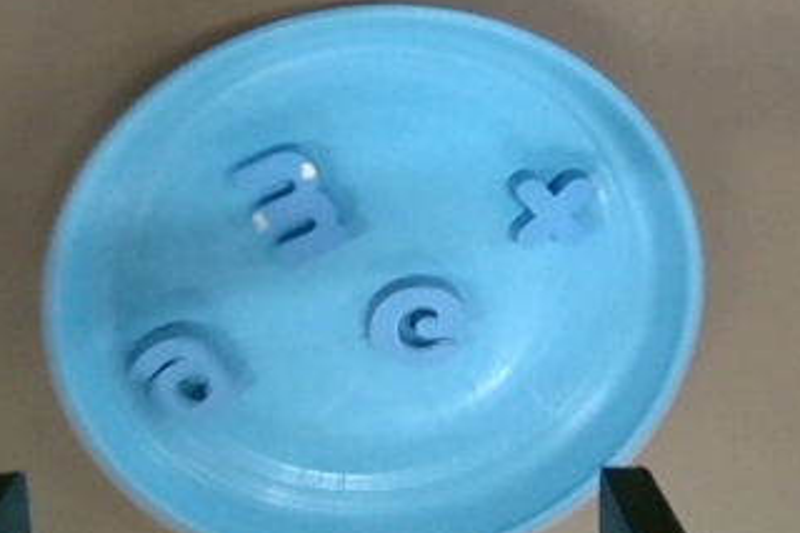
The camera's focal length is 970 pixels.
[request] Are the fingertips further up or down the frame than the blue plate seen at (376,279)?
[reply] Down
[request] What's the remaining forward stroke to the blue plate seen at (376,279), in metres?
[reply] Around 0.149 metres
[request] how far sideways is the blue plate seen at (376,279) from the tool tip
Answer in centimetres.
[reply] 1.2 centimetres right
